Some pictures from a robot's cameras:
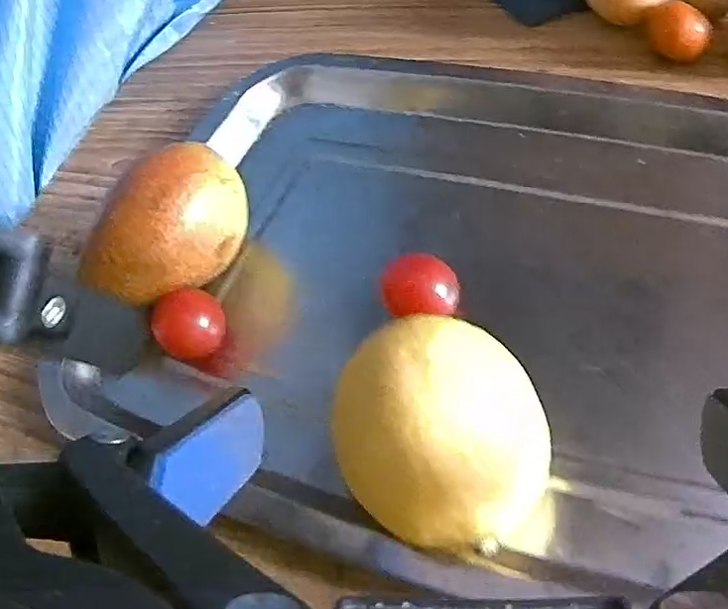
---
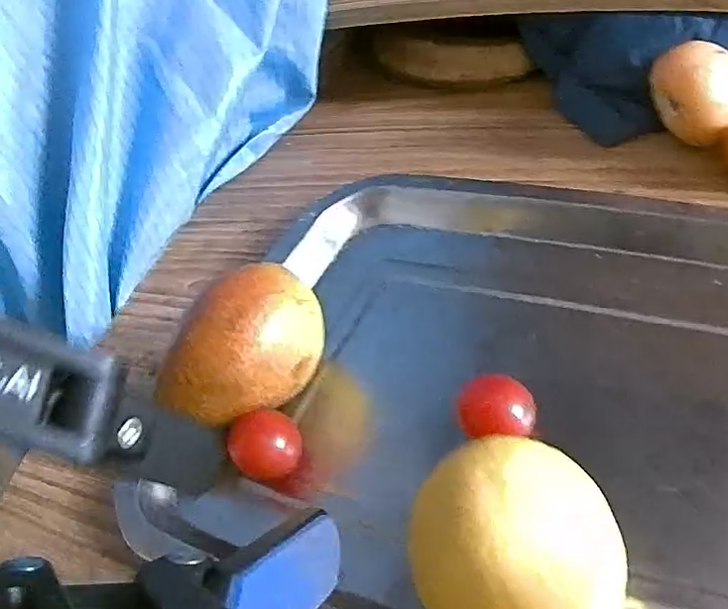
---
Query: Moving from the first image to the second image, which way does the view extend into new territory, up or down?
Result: up
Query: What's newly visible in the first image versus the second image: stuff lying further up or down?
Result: down
